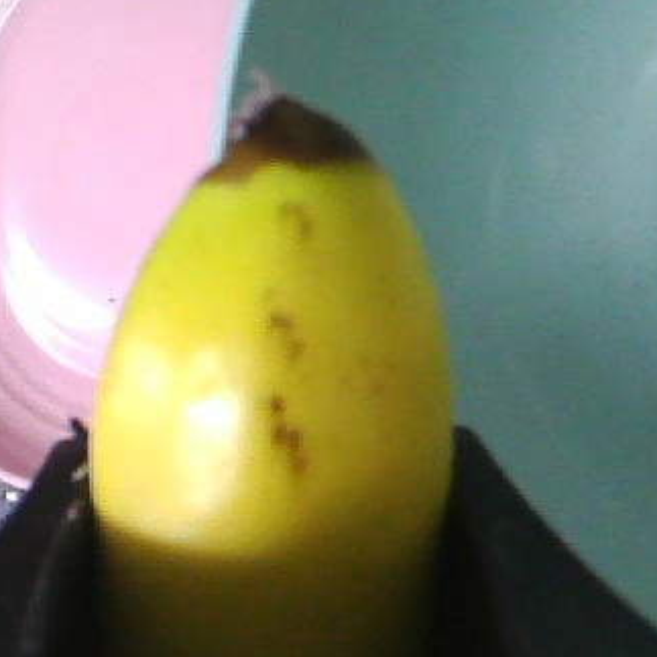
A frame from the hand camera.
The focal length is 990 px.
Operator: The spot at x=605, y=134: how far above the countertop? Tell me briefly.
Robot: Relative to the countertop, the height of the spot at x=605, y=134 is 0.9 in.
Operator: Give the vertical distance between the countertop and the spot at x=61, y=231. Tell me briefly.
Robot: Measured up from the countertop, the spot at x=61, y=231 is at 0.0 in.
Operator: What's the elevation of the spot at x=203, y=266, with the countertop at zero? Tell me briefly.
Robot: Measured up from the countertop, the spot at x=203, y=266 is at 6.1 in.
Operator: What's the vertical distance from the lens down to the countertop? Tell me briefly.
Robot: The camera is 8.8 in above the countertop.
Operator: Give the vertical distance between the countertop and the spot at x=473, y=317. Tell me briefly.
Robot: Measured up from the countertop, the spot at x=473, y=317 is at 1.6 in.
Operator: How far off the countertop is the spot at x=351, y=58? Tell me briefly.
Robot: Measured up from the countertop, the spot at x=351, y=58 is at 2.6 in.
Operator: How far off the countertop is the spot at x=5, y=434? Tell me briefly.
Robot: The spot at x=5, y=434 is 0.7 in above the countertop.
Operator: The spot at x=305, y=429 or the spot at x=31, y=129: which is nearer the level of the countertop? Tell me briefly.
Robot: The one that's lower is the spot at x=31, y=129.
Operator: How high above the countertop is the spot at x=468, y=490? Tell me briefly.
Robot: The spot at x=468, y=490 is 5.3 in above the countertop.
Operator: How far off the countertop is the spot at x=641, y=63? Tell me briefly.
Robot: The spot at x=641, y=63 is 0.9 in above the countertop.
